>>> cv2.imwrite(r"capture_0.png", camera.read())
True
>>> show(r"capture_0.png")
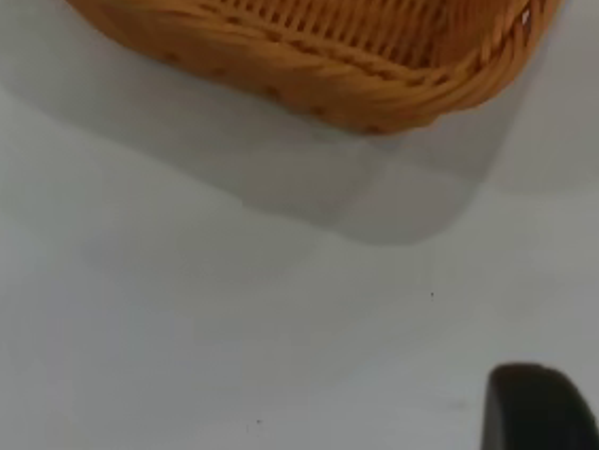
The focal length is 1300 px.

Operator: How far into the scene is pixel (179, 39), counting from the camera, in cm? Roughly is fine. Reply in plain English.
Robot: Around 44 cm.
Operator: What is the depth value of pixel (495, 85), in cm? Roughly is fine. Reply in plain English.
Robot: The depth is 40 cm.
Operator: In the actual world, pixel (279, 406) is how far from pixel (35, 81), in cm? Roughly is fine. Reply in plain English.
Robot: Close to 16 cm.
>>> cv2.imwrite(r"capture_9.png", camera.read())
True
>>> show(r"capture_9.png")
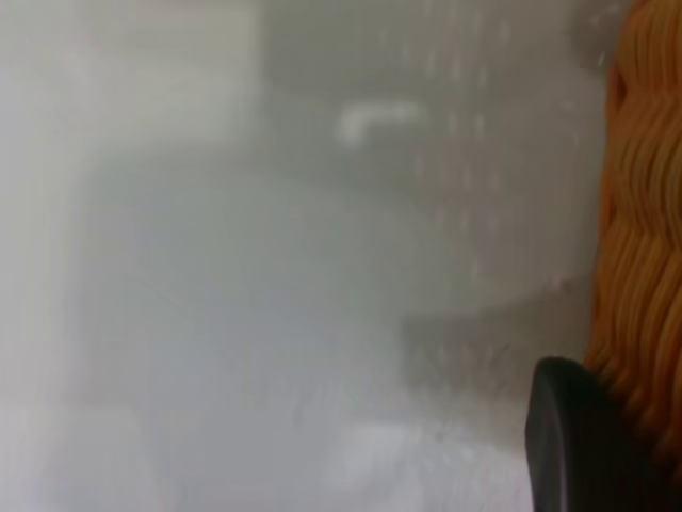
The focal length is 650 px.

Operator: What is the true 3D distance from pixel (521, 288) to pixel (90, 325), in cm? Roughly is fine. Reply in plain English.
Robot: They're about 10 cm apart.
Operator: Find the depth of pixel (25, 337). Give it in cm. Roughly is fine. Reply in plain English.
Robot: Maybe 15 cm.
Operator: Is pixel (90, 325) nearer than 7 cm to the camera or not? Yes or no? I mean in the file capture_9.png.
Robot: no
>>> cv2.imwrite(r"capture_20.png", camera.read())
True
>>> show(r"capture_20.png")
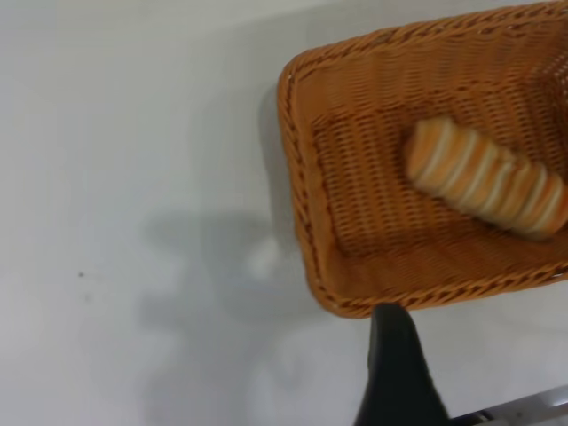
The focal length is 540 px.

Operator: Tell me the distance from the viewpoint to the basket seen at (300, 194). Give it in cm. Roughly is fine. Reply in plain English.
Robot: Depth: 40 cm.
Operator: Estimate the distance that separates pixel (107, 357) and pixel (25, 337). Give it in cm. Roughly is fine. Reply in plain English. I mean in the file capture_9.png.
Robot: I get 2 cm.
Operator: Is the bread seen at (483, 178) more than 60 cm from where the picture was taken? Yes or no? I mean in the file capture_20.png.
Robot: no
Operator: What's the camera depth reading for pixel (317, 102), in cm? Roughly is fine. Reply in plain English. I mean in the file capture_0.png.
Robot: 46 cm from the camera.
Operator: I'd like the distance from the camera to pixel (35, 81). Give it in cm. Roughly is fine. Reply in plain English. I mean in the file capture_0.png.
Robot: Estimated at 51 cm.
